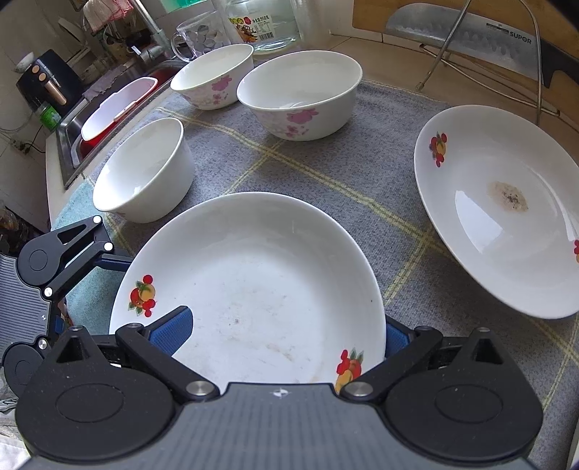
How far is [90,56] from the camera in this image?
0.83 m

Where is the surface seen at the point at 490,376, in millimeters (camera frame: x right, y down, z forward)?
(53, 33, 46)

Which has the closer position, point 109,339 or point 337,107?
point 109,339

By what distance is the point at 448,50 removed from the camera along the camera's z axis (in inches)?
6.86

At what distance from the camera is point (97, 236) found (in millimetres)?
180

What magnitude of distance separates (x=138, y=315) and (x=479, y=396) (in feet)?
0.66

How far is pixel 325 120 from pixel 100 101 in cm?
95.9

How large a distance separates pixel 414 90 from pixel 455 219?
17.2cm

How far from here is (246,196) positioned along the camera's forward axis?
0.577 ft

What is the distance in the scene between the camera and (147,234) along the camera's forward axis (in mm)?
232

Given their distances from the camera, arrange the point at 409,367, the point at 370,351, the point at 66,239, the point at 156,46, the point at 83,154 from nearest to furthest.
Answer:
the point at 409,367 < the point at 370,351 < the point at 66,239 < the point at 83,154 < the point at 156,46

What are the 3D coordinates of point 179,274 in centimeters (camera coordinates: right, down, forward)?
(-7.5, 2.0, 19.0)

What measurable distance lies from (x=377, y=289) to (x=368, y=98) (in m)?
0.21

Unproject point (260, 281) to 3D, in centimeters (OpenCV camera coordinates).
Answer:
(-1.3, 2.2, 17.5)

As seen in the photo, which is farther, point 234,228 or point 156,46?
point 156,46

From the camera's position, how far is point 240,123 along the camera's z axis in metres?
0.26

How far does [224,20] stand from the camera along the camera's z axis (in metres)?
0.33

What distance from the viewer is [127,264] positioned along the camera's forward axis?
0.602ft

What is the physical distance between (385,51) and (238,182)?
0.30 metres

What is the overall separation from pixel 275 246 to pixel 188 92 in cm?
21.6

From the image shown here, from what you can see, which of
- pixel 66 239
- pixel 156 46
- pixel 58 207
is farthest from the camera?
pixel 156 46

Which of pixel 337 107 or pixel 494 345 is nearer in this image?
pixel 494 345

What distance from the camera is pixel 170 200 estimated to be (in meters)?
0.21
